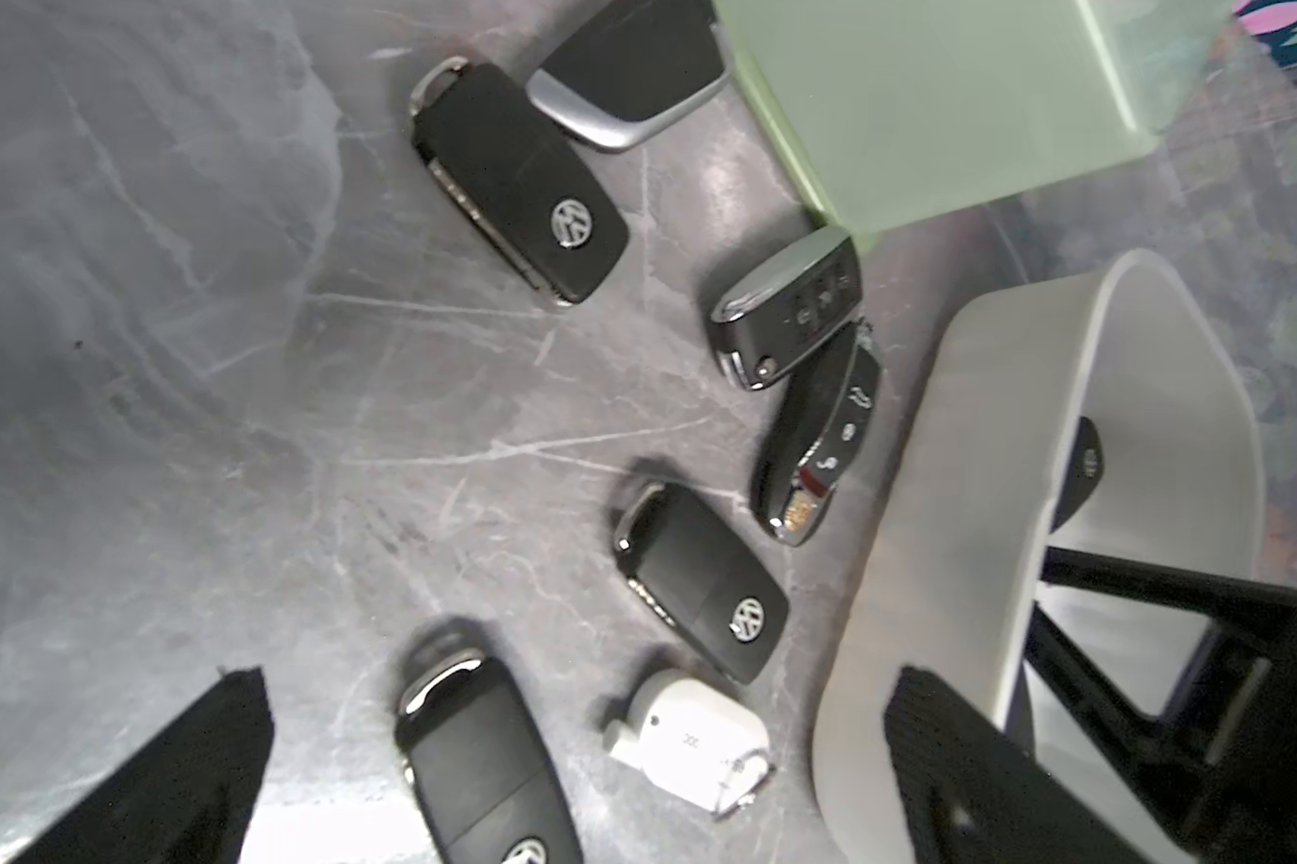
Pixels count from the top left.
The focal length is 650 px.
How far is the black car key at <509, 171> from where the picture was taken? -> Depth: 17.1 centimetres.
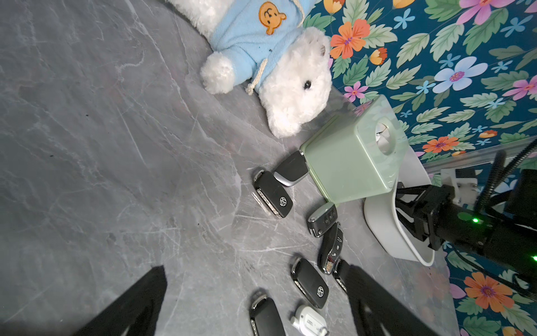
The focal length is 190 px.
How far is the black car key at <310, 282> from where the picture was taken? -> Depth: 25.3 centimetres.
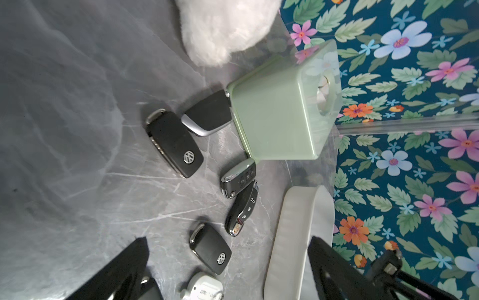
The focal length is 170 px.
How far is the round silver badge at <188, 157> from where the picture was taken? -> Depth: 17.1 centimetres.
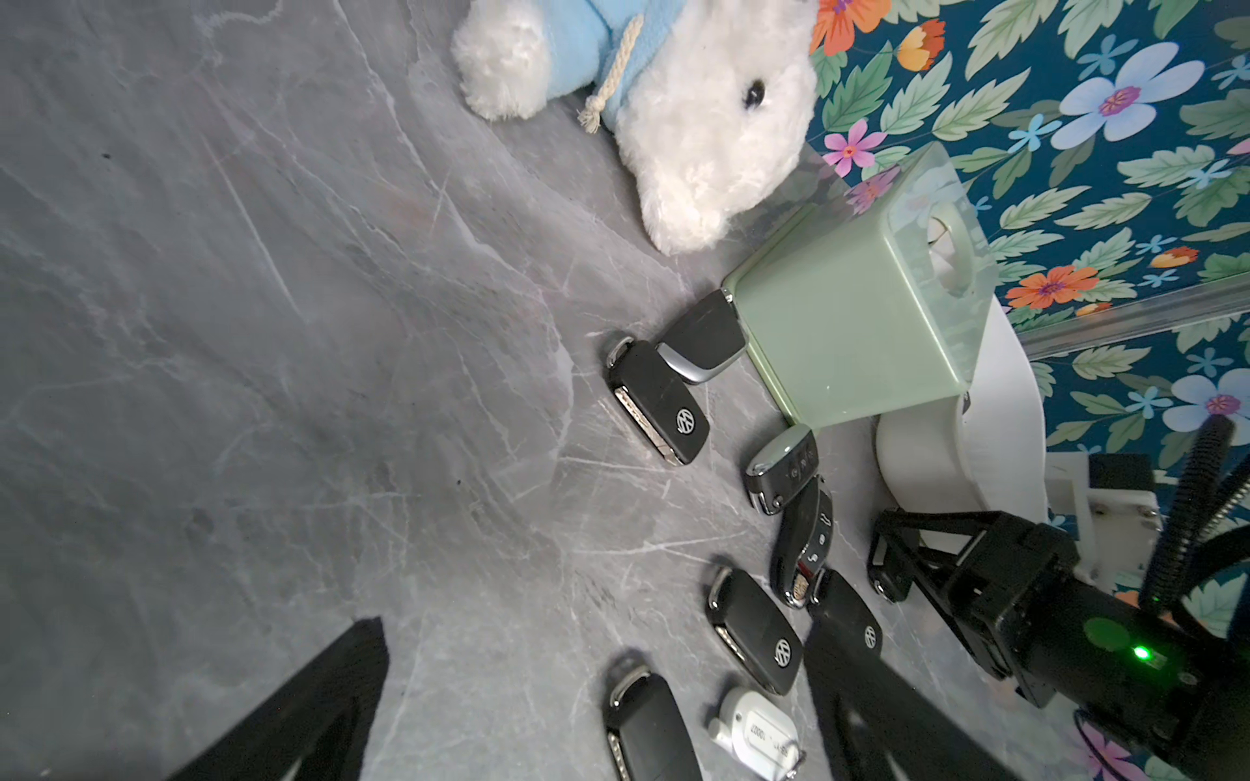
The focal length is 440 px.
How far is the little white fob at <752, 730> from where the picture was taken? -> Depth: 21.3 centimetres.
